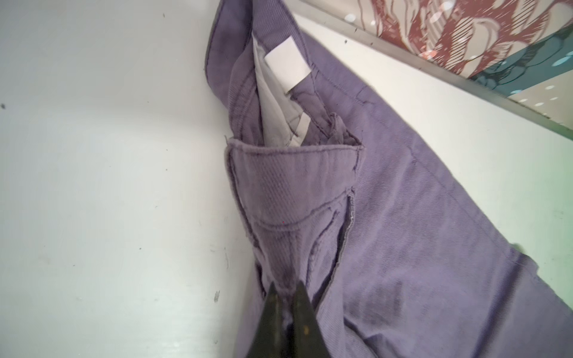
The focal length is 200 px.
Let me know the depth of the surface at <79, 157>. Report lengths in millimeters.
155 millimeters
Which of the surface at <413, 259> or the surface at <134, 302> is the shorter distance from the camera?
the surface at <134, 302>
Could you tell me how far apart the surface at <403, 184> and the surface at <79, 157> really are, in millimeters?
306 millimeters
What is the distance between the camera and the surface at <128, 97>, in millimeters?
165 millimeters
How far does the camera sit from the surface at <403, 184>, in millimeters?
232 millimeters
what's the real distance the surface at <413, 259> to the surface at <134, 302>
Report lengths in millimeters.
280 millimeters
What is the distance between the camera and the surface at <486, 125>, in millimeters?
280 millimeters
